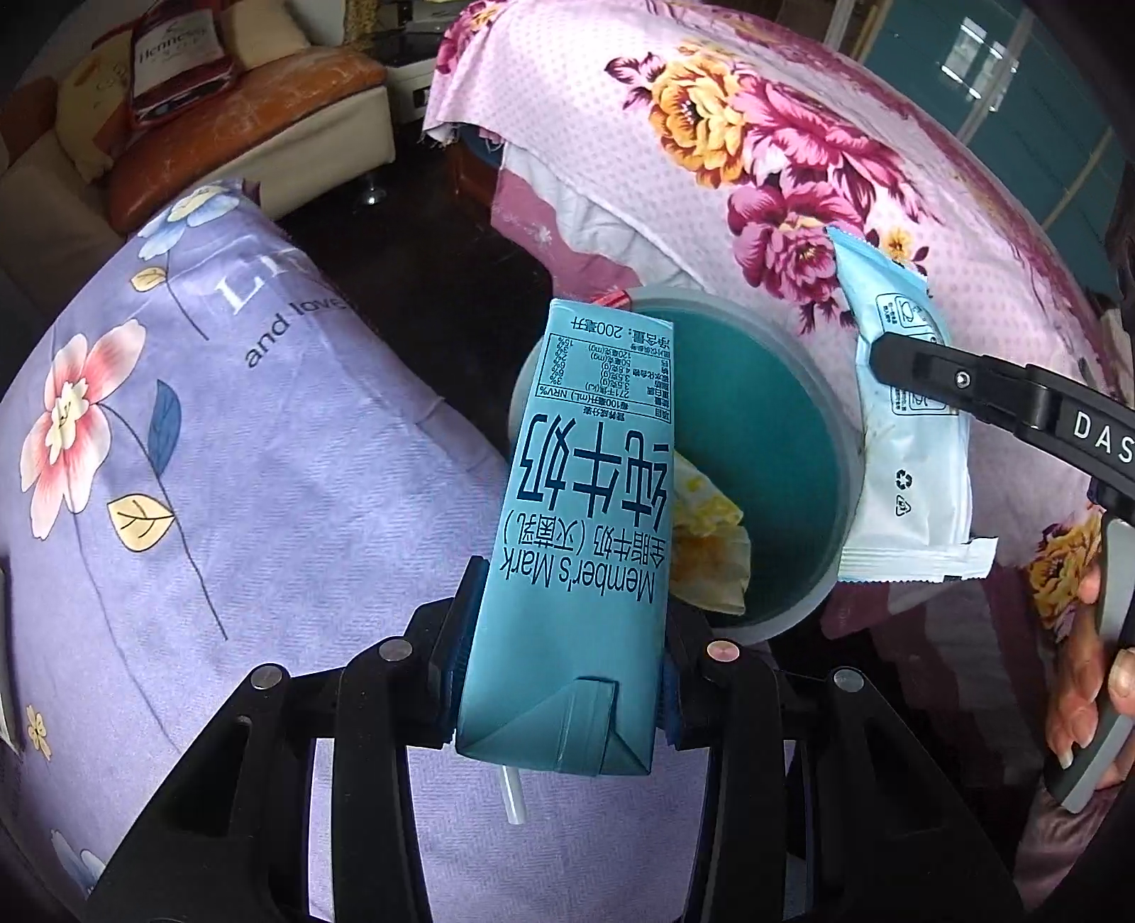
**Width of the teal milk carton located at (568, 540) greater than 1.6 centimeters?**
yep

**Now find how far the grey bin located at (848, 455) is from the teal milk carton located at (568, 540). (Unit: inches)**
10.1 inches

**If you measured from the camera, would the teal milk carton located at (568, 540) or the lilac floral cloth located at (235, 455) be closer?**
the teal milk carton

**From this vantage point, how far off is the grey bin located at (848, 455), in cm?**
25.1 centimeters

